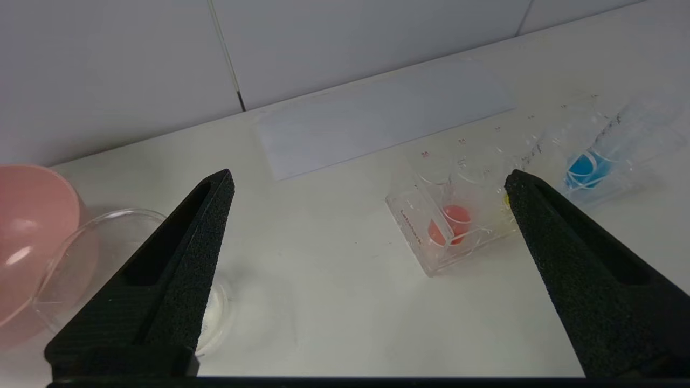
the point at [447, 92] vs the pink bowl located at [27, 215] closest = pink bowl located at [27, 215]
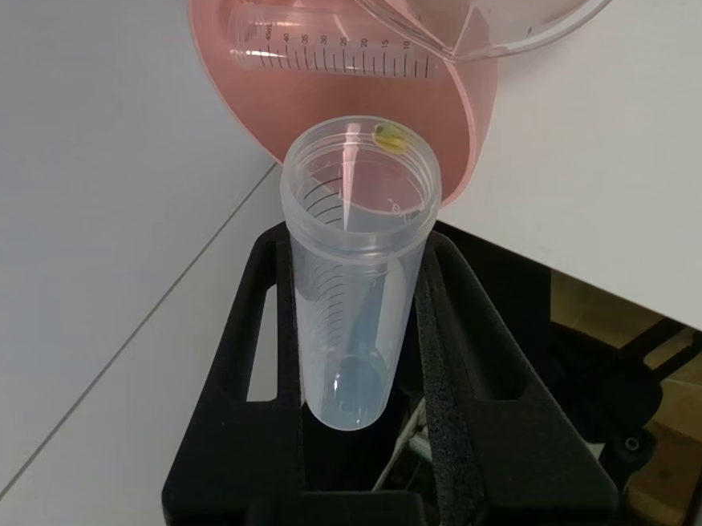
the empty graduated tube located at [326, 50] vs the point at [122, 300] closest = empty graduated tube located at [326, 50]
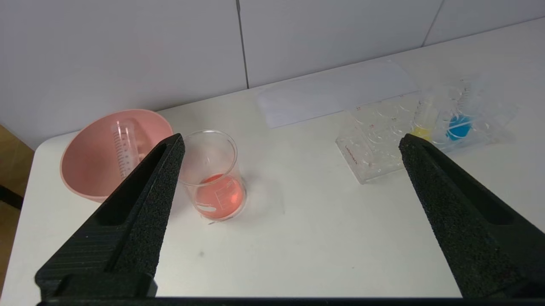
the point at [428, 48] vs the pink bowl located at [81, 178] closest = pink bowl located at [81, 178]
